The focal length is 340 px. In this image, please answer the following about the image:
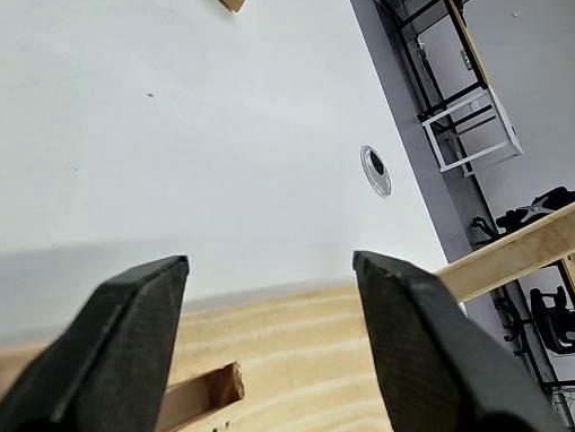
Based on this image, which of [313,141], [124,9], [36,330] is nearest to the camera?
[36,330]

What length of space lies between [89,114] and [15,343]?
90mm

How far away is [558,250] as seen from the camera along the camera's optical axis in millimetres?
150

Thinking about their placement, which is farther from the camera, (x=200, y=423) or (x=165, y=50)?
(x=165, y=50)

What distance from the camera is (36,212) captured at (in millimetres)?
114

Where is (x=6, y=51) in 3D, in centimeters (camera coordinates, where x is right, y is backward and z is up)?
(-10.3, -12.5, 6.0)

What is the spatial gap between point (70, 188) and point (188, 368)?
77mm

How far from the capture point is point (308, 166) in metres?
0.253

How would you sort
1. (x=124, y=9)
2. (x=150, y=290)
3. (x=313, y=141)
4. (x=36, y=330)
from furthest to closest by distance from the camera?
(x=313, y=141)
(x=124, y=9)
(x=36, y=330)
(x=150, y=290)

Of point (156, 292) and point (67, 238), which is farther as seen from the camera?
point (67, 238)

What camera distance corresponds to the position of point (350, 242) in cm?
26.0

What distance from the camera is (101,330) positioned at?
59 millimetres

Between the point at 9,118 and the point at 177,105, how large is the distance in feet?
0.247

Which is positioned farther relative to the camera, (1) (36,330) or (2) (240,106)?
(2) (240,106)

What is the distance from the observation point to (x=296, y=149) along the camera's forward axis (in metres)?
0.249

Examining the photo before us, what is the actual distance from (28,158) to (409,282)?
0.128 meters

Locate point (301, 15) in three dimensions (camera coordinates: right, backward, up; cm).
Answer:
(1.3, -33.3, 19.0)

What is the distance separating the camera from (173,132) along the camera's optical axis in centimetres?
17.0

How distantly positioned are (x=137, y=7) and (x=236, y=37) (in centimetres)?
7.3

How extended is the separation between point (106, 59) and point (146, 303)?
0.133 meters

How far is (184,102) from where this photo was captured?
0.601ft

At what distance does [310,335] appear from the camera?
0.156m

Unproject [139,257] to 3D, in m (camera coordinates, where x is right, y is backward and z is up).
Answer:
(-0.058, -0.134, -0.016)
